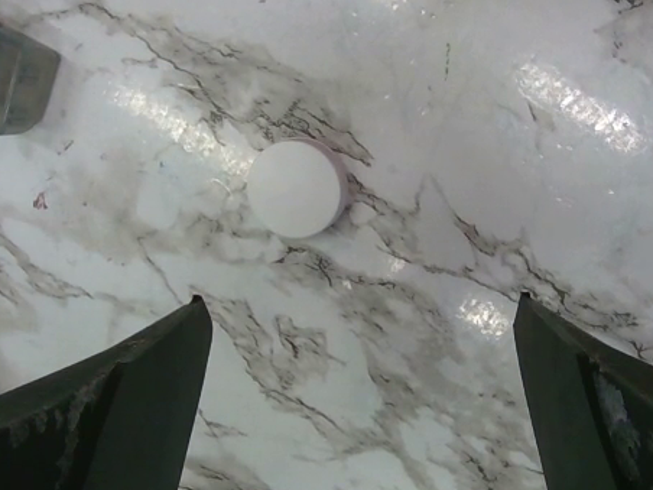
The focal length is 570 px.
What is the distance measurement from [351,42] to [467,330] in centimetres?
12.4

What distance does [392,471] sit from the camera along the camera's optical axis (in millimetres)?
256

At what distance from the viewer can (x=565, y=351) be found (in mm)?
104

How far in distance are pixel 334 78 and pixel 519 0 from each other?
74mm

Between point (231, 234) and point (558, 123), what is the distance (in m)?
0.14

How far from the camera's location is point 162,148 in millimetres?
248

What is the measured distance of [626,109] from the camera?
196 millimetres

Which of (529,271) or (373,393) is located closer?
(529,271)

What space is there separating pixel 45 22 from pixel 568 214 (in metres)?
0.23

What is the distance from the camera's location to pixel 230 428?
27.3 centimetres

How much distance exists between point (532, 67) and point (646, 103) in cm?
4.3

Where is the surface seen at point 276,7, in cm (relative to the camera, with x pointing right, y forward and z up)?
(-1.9, 22.1, 9.2)

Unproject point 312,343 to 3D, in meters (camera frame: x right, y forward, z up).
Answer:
(-0.006, 0.251, -0.043)

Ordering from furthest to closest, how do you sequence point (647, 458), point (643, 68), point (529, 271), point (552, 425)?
point (529, 271) → point (643, 68) → point (552, 425) → point (647, 458)

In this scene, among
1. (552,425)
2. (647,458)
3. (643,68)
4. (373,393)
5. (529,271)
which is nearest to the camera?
(647,458)

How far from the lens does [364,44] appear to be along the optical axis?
8.49 inches

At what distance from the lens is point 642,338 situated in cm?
21.3

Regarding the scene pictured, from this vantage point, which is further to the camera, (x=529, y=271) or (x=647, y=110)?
(x=529, y=271)

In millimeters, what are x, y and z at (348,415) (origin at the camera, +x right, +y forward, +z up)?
(10, 255, -77)

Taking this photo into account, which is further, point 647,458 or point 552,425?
point 552,425

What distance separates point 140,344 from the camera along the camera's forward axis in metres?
0.12

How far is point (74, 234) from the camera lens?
270 mm

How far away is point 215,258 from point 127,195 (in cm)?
4.7
